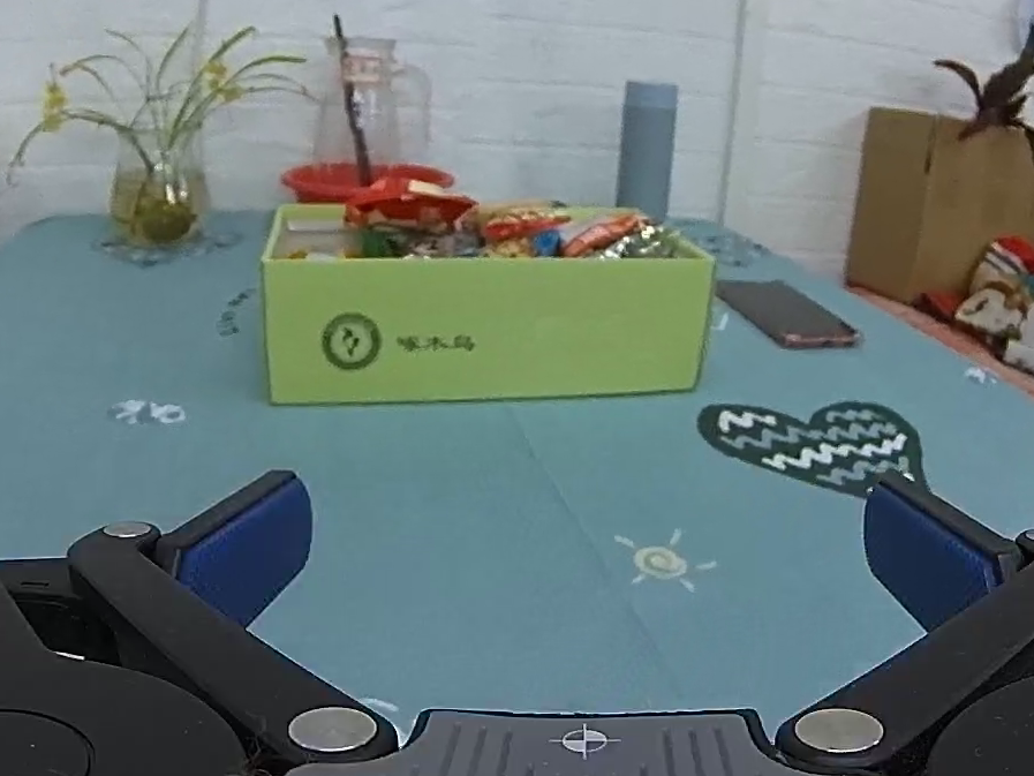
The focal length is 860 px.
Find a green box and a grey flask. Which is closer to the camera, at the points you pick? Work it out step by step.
Green box: pixel (487, 325), depth ≈ 51.7 cm
Grey flask: pixel (648, 147), depth ≈ 92.8 cm
Comparison: 51.7 < 92.8
Closer to the camera: green box
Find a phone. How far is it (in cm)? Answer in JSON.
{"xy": [786, 314], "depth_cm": 72.9}
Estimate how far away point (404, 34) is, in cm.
96.9
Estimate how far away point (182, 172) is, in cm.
81.9
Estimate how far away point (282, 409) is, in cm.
49.3
